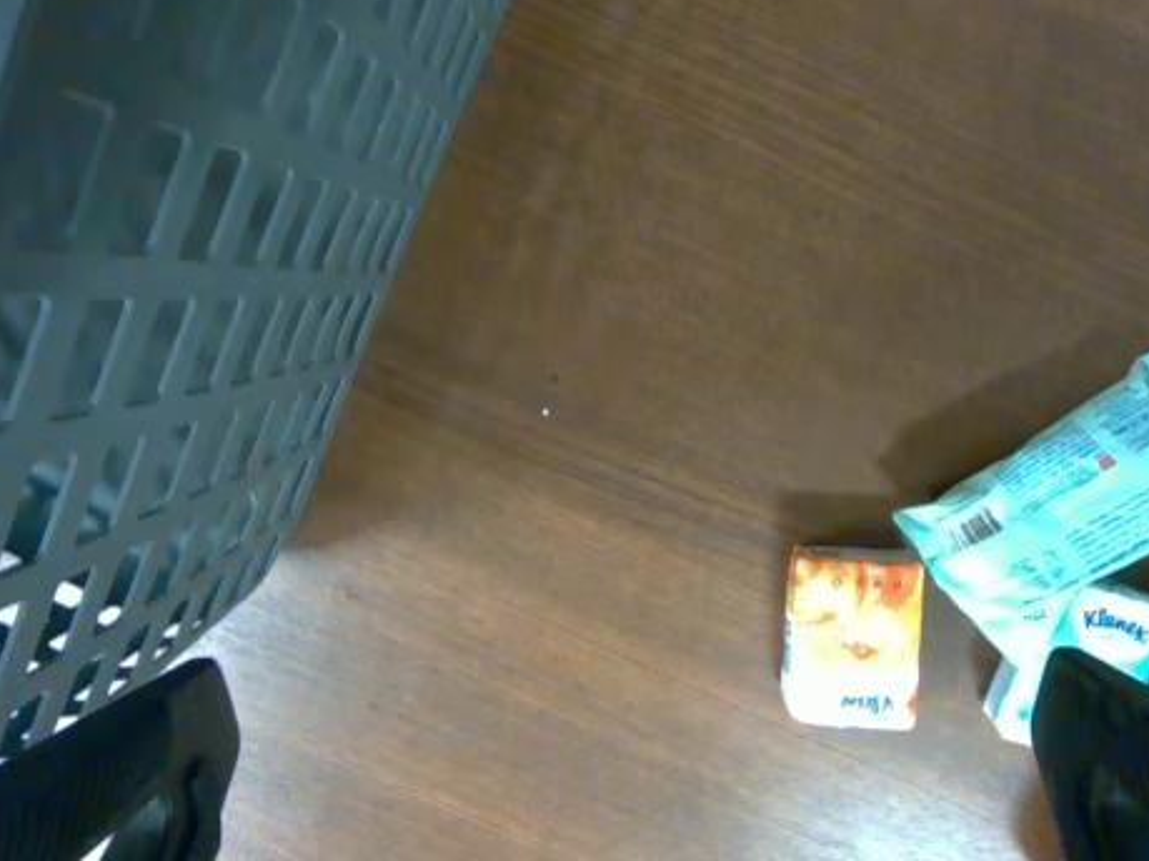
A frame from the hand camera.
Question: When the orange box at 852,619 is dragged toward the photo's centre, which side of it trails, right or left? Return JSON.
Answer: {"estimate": "right"}

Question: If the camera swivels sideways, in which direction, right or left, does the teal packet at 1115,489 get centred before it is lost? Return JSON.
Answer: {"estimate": "right"}

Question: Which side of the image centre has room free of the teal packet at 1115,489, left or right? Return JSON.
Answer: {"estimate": "left"}

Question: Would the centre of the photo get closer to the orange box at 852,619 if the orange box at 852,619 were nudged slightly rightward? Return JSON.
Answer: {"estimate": "no"}

